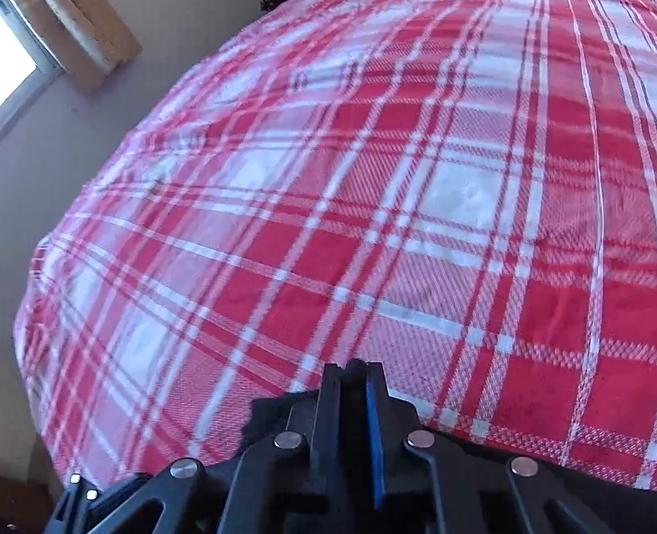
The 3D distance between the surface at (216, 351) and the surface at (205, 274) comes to 6.1 centimetres.
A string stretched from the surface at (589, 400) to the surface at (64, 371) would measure 38.8 centimetres.
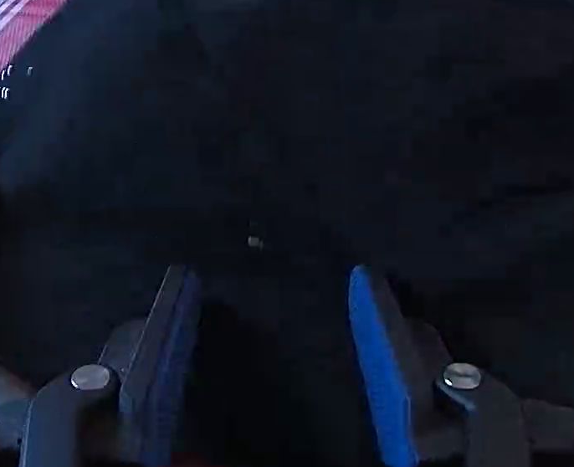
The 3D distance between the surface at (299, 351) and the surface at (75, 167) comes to 8.2 centimetres.
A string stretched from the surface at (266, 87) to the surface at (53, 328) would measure 8.8 centimetres.
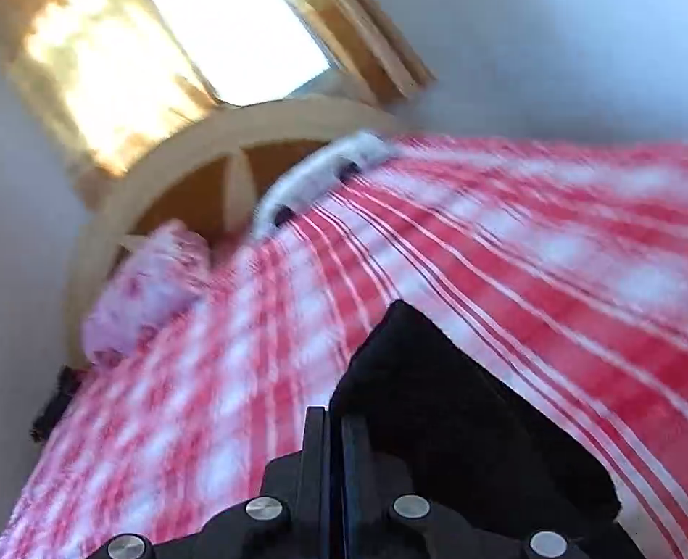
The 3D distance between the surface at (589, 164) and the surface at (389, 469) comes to 72.1 centimetres.
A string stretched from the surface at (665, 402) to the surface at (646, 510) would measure 7.7 centimetres.
